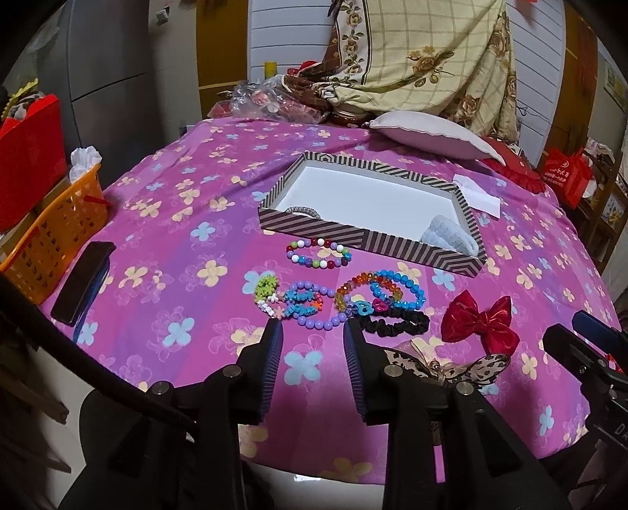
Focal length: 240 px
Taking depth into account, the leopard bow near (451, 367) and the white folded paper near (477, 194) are 43 cm apart.
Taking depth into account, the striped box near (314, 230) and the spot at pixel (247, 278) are 11 cm apart.
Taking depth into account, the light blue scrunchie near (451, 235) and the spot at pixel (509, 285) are 14 cm apart.
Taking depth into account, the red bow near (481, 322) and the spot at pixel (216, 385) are 28 cm apart.
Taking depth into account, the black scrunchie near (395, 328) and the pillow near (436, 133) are 55 cm apart.
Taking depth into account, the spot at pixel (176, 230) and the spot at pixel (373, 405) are 37 cm apart.
